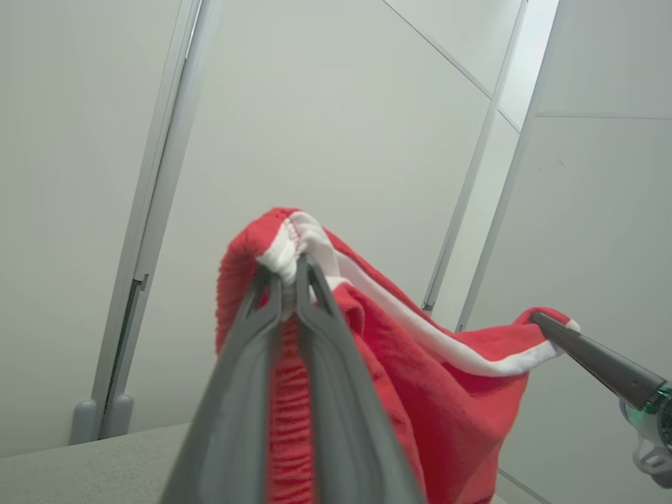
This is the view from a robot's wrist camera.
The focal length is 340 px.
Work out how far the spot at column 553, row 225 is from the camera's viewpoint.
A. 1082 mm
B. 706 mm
A.
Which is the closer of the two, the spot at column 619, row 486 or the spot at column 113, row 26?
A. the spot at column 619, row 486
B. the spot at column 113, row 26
B.
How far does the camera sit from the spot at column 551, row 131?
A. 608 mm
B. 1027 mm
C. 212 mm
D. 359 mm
B.
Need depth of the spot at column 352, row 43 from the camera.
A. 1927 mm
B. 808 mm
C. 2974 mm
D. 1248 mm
B.
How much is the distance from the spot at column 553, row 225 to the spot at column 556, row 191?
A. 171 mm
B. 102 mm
B.
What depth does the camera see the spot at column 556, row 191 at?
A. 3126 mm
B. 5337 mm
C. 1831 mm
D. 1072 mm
D.
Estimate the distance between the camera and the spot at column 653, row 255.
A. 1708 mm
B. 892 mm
B.
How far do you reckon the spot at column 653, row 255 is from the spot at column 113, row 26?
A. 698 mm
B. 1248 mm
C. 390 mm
B.
